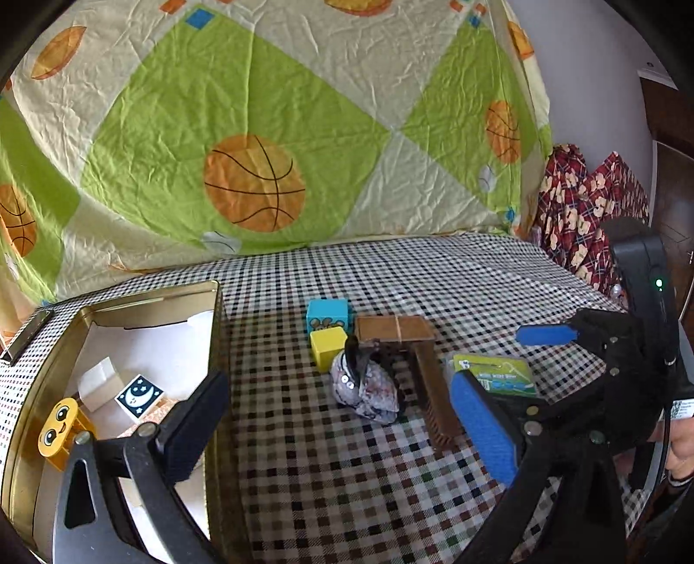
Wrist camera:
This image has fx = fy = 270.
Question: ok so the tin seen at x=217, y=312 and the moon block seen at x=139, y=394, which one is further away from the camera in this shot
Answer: The tin.

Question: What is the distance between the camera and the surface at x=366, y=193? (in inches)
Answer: 16.6 inches.

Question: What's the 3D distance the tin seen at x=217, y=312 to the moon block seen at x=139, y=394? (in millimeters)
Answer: 100 millimeters.

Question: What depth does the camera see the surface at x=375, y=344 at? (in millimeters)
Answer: 203 millimeters.

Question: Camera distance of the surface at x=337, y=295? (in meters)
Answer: 0.327 meters.

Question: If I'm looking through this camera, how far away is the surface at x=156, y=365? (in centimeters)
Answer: 20.3 centimeters.

